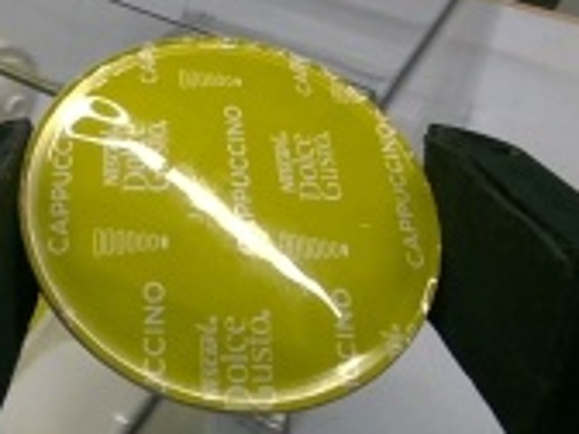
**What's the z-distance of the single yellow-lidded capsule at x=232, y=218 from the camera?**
8.8cm

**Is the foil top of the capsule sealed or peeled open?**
The foil top looks sealed.

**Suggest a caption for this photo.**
A coffee capsule with a shiny printed lid sits between a gripper's dark fingers.

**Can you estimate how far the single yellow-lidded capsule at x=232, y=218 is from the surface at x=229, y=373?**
1.8cm

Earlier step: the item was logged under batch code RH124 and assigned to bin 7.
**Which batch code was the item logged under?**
Batch code RH124

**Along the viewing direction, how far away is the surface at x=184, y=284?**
8.5cm

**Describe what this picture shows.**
A shiny yellow-green Nescafé Dolce Gusto Cappuccino capsule is seen close up between two dark gripper fingers, above a pale surface.

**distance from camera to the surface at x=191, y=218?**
8.7cm

